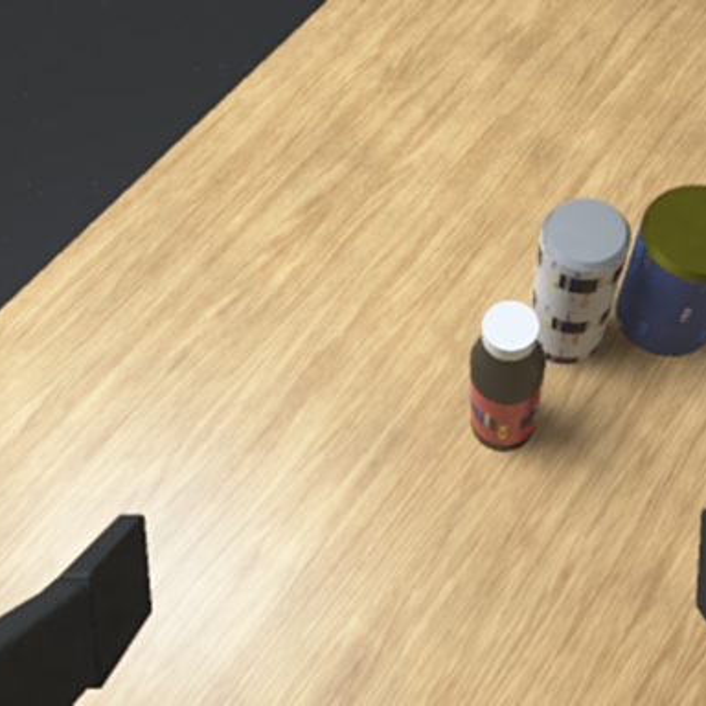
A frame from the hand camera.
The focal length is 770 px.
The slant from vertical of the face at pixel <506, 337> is 89 deg.
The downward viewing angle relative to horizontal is 62 deg.
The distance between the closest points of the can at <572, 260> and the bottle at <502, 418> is 3.4 centimeters.
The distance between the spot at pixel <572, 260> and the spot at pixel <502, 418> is 10.6 centimeters.
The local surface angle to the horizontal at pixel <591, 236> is 0 deg.
